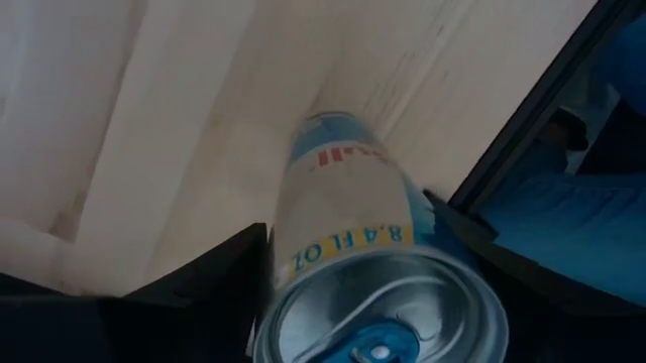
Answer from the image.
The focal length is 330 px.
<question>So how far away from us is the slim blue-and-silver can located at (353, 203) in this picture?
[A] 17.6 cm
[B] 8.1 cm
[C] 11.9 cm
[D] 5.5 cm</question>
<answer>[B] 8.1 cm</answer>
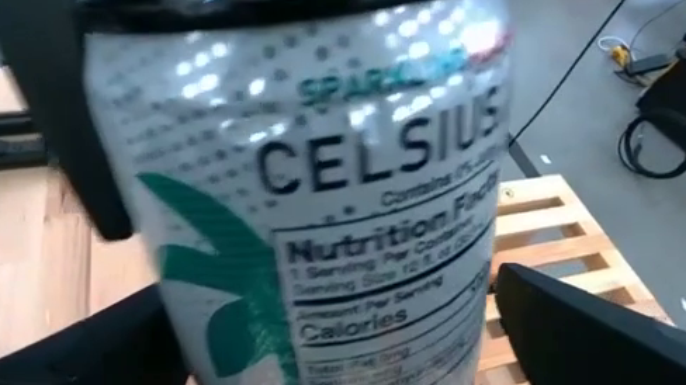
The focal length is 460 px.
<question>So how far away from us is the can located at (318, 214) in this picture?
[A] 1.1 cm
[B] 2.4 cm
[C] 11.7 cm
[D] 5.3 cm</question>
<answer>[D] 5.3 cm</answer>
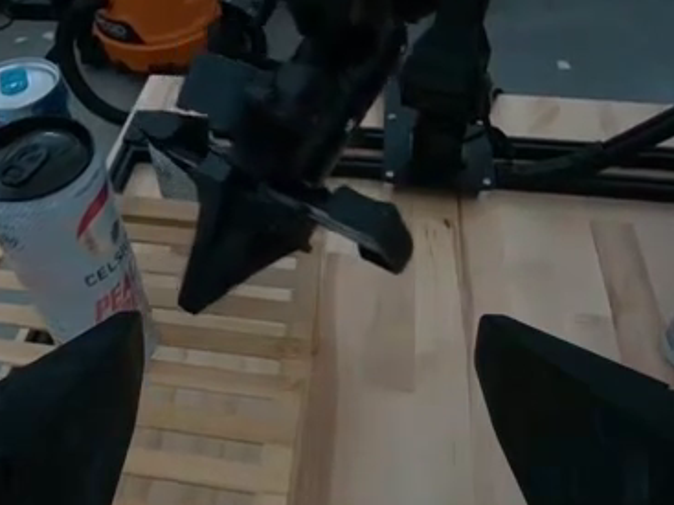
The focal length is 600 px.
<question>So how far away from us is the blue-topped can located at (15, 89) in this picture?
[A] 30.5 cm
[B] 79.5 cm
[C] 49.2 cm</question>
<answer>[A] 30.5 cm</answer>
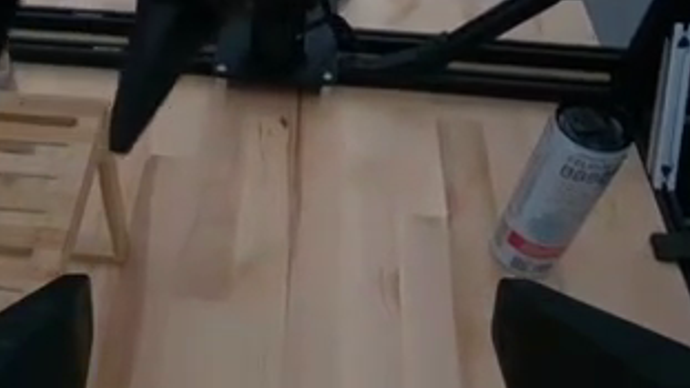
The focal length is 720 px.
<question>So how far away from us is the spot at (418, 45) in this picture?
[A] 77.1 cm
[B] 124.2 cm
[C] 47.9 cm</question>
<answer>[A] 77.1 cm</answer>
